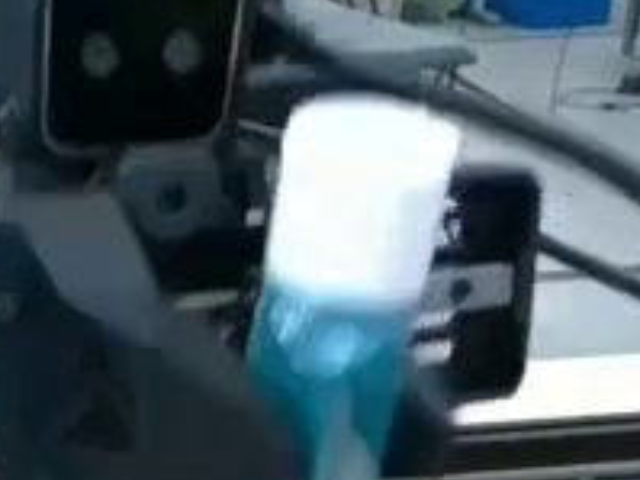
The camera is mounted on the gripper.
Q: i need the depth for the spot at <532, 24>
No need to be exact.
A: Around 551 cm.
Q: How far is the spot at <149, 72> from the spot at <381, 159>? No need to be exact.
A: Around 10 cm.
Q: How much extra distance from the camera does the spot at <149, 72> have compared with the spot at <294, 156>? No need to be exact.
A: Around 9 cm.
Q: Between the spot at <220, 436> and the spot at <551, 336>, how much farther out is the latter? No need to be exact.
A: Around 261 cm.
